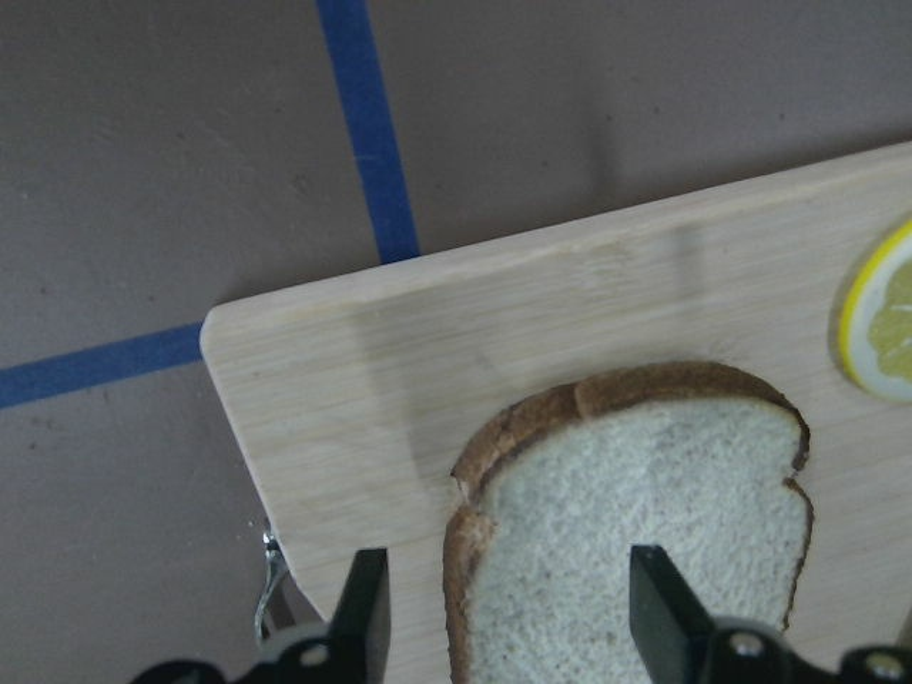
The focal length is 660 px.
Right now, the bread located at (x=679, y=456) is 5 centimetres from the gripper tips.
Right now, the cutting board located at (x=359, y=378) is 6 centimetres from the gripper tips.
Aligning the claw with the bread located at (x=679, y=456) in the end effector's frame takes 4 centimetres right and 3 centimetres up.
